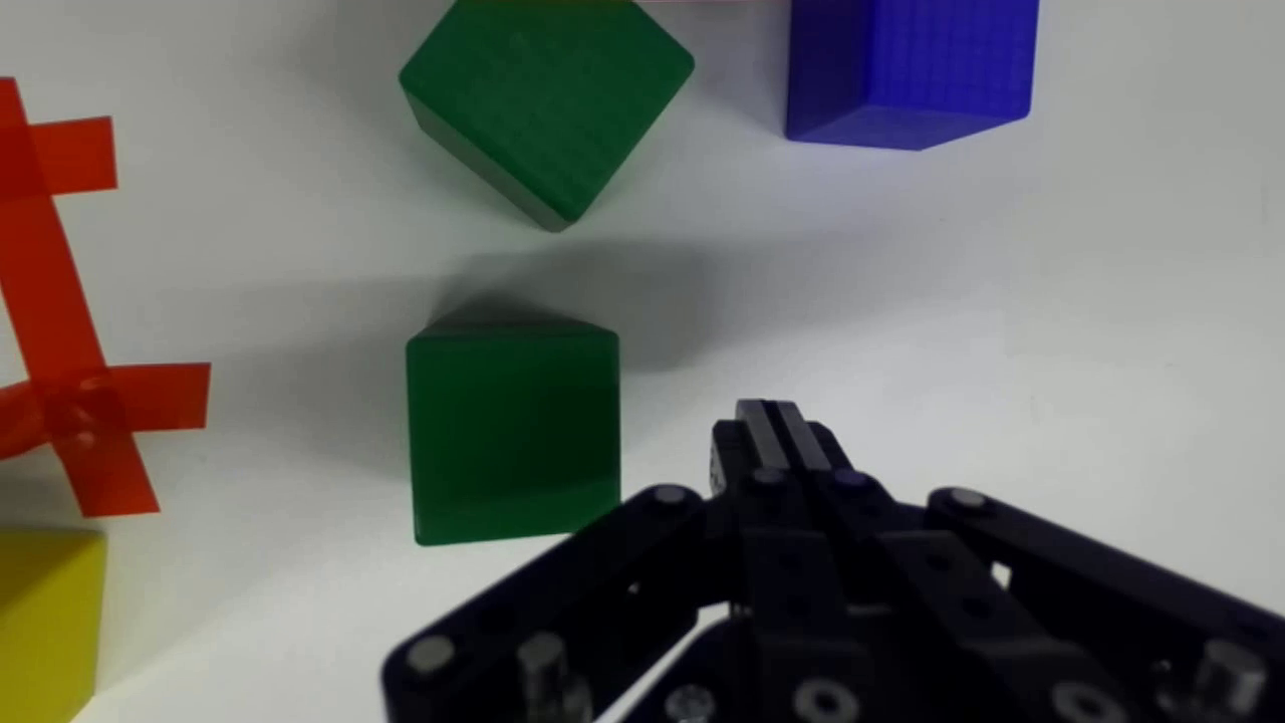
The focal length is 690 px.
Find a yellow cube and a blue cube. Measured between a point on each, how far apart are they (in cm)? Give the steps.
Yellow cube: pixel (51, 558), depth: about 17.3 cm
Blue cube: pixel (912, 68), depth: about 17.5 cm
Difference across the image: about 25.0 cm
Depth difference = 17.5 - 17.3 = 0.2 cm
Total distance = sqrt(difference across the image^2 + depth difference^2) = sqrt(25.0^2 + 0.2^2) = 25.0 cm
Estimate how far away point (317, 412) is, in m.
0.199
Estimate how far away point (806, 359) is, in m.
0.232
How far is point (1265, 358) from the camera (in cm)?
27.4
